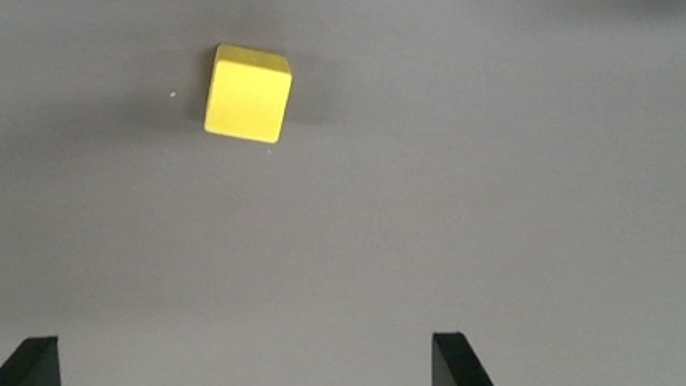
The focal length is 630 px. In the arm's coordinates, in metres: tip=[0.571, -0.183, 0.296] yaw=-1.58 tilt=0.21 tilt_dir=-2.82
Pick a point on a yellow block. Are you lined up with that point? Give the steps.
Yellow block: pixel (249, 79)
Spot straight below the gripper: (238, 86)
Gap right in the image ≈ 0.007 m
Gap up in the image ≈ 0.004 m
Image right, in the arm's axes = (cos(yaw), sin(yaw)) = (cos(-1.58), sin(-1.58)) = (-0.009, -1.000)
Image up, in the arm's axes = (-sin(yaw), cos(yaw)) = (1.000, -0.009)
Move = gap right × image right + gap up × image up = 0.007 × (-0.009, -1.000) + 0.004 × (1.000, -0.009) = (0.004, -0.007) m
Target = tip + move = (0.571, -0.183) + (0.004, -0.007) = (0.575, -0.190) m
Length of the move = √(0.004² + (-0.007)²) = 0.008 m
Lined up (within 0.02 m)? 0.008 < 0.02, so yes
